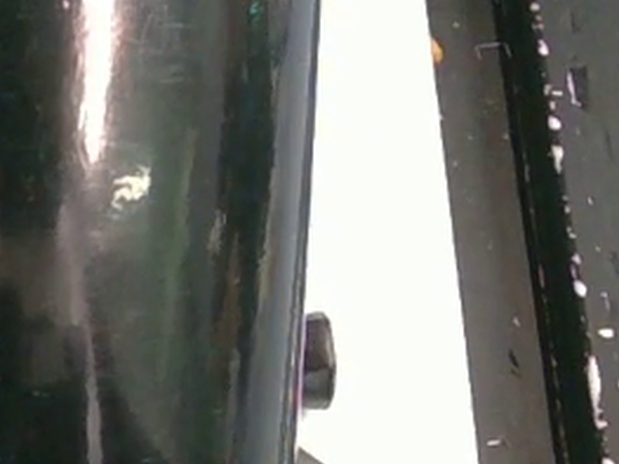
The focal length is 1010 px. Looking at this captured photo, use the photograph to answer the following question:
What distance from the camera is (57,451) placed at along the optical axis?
86mm

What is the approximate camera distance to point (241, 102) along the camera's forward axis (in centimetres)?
9.4

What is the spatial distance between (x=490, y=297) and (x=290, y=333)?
28.9cm

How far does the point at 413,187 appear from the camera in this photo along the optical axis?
0.390m

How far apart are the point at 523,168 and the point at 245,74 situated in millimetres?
336

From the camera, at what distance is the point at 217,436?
9.5 cm

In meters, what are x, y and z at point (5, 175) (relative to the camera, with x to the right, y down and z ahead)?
(-0.025, -0.005, 0.083)

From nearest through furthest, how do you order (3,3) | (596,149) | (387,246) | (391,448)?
(3,3)
(391,448)
(387,246)
(596,149)

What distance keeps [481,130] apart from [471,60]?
3.4 centimetres

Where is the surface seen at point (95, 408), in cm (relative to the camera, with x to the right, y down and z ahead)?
(-1.9, 1.5, 8.7)

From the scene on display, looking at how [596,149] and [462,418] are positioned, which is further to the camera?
[596,149]

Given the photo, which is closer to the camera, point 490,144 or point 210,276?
point 210,276

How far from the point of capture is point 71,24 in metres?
0.084

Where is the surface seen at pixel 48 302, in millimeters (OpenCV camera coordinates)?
(-22, 6, 84)

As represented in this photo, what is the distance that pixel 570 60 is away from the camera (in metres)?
0.428

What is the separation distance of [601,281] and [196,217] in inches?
12.30

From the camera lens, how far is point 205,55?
0.090 meters

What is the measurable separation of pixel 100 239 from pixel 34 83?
14 millimetres

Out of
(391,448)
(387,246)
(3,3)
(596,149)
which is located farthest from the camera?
(596,149)

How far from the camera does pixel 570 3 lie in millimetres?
441

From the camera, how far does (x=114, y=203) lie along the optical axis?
0.284 feet

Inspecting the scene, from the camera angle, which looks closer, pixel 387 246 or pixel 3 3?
pixel 3 3
